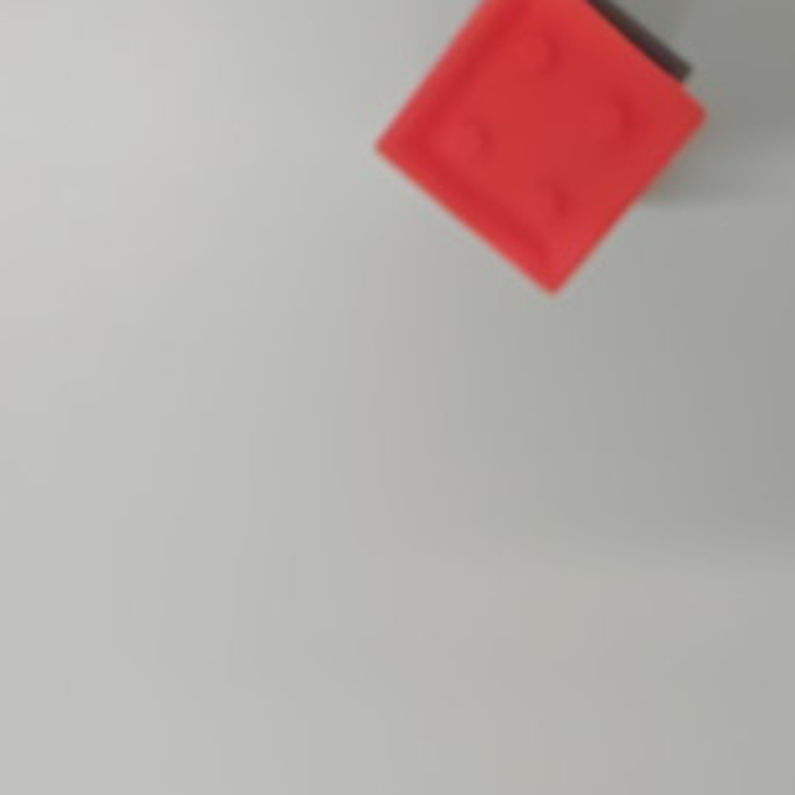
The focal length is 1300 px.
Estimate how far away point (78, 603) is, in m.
0.442
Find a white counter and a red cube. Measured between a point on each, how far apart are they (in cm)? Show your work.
White counter: pixel (171, 461), depth ~ 42.7 cm
Red cube: pixel (541, 117), depth ~ 29.4 cm
Difference in the image plane ~ 14.2 cm
Depth difference = 42.7 - 29.4 = 13.3 cm
Distance = sqrt(difference in the image plane**2 + depth difference**2) = sqrt(14.2**2 + 13.3**2) = 19.5 cm
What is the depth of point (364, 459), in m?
0.428
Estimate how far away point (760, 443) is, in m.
0.429
